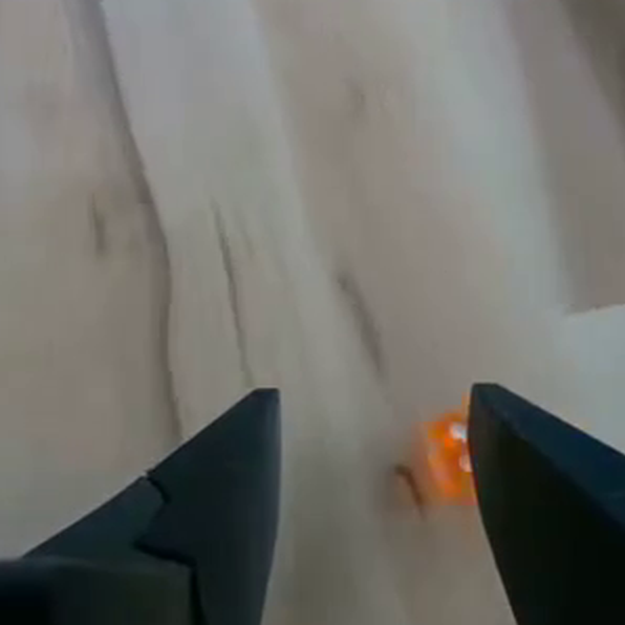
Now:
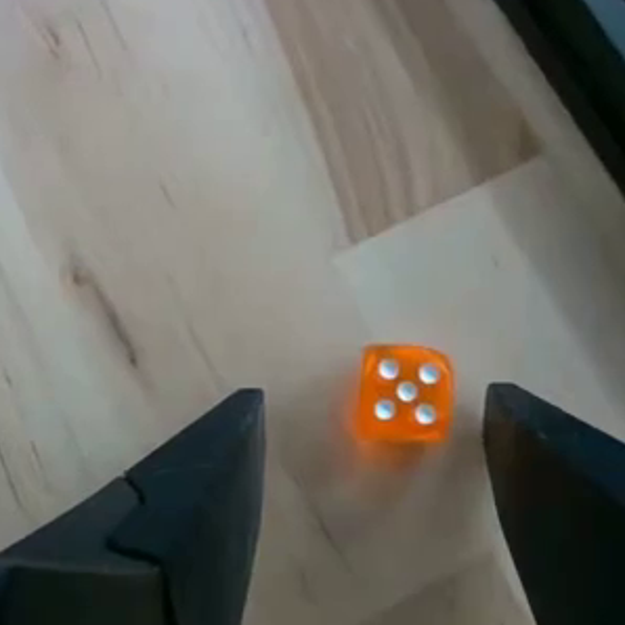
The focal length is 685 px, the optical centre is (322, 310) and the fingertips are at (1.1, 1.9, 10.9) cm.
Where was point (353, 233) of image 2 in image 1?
[578, 303]
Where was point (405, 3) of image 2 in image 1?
out of view
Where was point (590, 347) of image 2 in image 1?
out of view
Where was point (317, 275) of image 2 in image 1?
[541, 331]
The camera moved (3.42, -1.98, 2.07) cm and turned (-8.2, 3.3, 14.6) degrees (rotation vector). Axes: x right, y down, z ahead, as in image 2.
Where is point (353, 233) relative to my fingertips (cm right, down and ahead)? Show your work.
Same point in image 1: (578, 303)
Lens distortion: small
Corrected for the turn = (578, 303) rotated by (8.2, -3.3, -14.6) degrees = (516, 147)
Disparity in x = 516 - 353 = 163 px
Pixels from centre = 516 - 322 = 194 px
Depth = (focal length × move right - pixels from centre × move ahead) / disparity = (685 × 3.42 - 194 × 2.07) / 163 = (2342.7 - 401.58) / 163 = 1941.12 / 163 = 11.9 cm
Right of the camera = (x - centre x) × depth / focal length = (353 - 322) × 11.9 / 685 = 0.5 cm
Down from the camera = (y - centre y) × depth / focal length = (233 - 310) × 11.9 / 685 = -1.3 cm
From the fingertips = (right, down, depth) - fingertips = (0.5, -1.3, 11.9) - (1.1, 1.9, 10.9) = (-0.6, -3.2, 1.0) cm
Between the fingers? no
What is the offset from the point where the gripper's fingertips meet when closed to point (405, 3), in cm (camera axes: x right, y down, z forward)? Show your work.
Same point in image 1: out of view, so can't triangulate
Depth ≈ 13.0 cm
Right of the camera = (x - centre x) × depth / focal length = (405 - 322) × 13.0 / 685 = 1.6 cm
Down from the camera = (y - centre y) × depth / focal length = (3 - 310) × 13.0 / 685 = -5.8 cm
From the fingertips = (right, down, depth) - fingertips = (1.6, -5.8, 13.0) - (1.1, 1.9, 10.9) = (0.5, -7.7, 2.1) cm
Between the fingers? no
